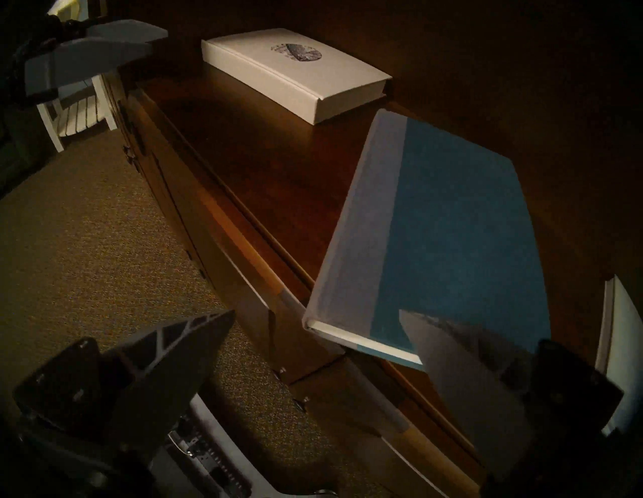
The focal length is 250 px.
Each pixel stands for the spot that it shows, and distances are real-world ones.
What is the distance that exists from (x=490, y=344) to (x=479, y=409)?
2.1 cm

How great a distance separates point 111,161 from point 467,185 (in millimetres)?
1676

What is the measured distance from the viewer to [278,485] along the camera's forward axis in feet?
2.03

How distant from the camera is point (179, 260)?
95.5 centimetres

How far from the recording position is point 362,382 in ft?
0.49

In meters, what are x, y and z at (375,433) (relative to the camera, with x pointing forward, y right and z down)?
(0.188, 0.049, 0.158)

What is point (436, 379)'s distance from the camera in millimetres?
83

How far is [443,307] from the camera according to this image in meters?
0.14

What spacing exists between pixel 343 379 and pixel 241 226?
0.453 ft

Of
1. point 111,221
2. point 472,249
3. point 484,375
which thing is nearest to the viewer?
point 484,375

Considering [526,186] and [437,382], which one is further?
[526,186]

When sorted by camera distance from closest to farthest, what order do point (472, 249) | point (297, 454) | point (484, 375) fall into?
point (484, 375) < point (472, 249) < point (297, 454)

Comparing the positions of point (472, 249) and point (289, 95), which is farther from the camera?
point (289, 95)

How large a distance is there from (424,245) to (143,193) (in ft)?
4.40

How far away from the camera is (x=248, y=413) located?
72.4 centimetres

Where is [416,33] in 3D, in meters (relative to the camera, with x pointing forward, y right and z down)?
(0.260, 0.125, -0.270)

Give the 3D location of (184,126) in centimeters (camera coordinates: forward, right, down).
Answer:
(23.7, -13.8, -12.6)

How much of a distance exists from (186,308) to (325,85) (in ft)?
2.89

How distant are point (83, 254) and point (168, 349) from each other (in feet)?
4.19

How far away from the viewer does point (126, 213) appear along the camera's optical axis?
103.3 cm

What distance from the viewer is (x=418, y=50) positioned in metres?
0.27

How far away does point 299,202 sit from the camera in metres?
0.20

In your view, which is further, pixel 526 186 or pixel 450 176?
pixel 526 186
